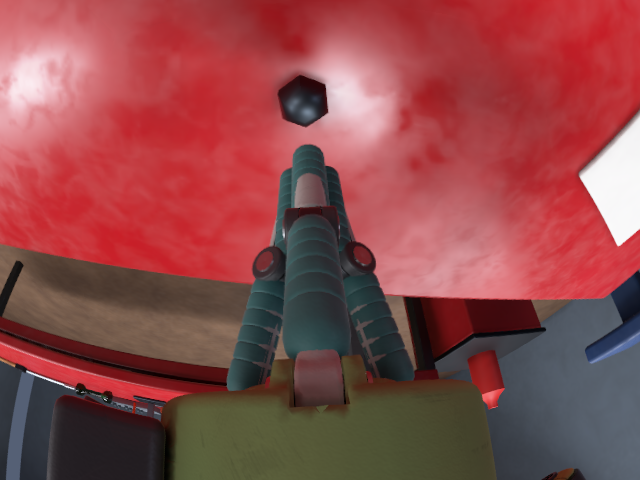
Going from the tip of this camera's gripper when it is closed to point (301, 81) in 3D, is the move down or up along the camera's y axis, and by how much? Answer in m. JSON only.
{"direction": "up", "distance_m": 0.073}

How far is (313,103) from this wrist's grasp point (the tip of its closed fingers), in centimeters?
7.1

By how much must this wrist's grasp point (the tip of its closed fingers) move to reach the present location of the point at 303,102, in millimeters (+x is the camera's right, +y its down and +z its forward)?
(-5, -58, 39)

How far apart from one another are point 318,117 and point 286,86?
0.03 meters

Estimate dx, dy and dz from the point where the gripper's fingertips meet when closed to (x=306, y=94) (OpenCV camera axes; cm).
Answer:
(-0.4, -6.3, 3.8)

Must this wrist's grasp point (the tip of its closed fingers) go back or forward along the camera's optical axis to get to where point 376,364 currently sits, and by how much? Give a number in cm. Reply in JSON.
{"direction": "back", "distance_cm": 4.1}

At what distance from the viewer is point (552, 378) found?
9.150ft

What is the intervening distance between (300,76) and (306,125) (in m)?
0.03

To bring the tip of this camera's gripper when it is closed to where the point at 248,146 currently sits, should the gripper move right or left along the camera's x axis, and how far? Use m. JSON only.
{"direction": "left", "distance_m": 0.049}

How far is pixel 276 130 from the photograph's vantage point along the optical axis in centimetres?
20.6

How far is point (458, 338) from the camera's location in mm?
1379

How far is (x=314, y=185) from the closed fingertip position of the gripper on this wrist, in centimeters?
2.7

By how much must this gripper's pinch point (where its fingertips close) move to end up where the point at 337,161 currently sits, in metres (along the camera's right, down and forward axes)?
(0.018, -0.037, 0.100)

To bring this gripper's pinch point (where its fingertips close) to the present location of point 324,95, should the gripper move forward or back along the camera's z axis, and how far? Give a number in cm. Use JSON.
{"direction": "forward", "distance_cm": 4.5}

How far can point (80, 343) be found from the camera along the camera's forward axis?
101.2 cm

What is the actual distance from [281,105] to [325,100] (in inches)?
1.11

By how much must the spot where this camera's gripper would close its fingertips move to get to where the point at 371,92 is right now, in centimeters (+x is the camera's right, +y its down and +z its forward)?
(3.9, -7.5, 5.5)

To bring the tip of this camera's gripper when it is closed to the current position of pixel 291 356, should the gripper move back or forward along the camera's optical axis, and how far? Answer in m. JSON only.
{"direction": "back", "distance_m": 0.076}

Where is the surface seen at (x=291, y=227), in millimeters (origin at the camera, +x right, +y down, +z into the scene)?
(-8, -4, 84)

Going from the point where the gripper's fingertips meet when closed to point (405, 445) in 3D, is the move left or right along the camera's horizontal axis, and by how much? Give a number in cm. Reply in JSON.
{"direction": "right", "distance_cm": 1.7}
